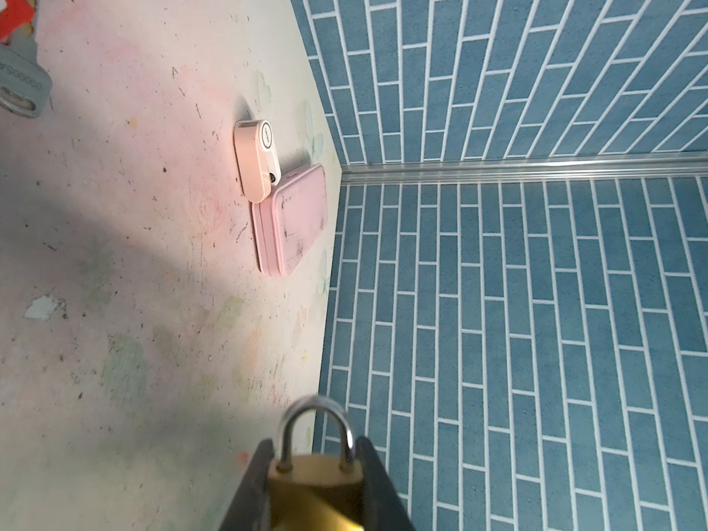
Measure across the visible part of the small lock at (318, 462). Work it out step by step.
True size ≈ 2.1 cm
Edge pixels: (271, 462), (360, 462)
Apparent size = 360 − 271 = 89 px
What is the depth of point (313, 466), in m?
0.077
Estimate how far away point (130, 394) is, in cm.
20.2
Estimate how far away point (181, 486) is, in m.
0.251
